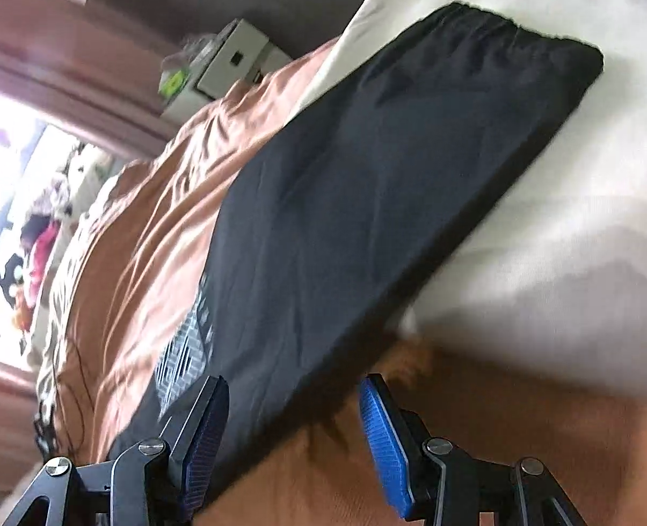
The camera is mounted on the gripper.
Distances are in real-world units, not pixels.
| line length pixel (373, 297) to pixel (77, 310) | 25.5 inches |
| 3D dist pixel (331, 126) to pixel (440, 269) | 4.1 inches |
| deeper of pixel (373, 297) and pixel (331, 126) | pixel (331, 126) |
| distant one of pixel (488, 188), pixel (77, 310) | pixel (77, 310) |
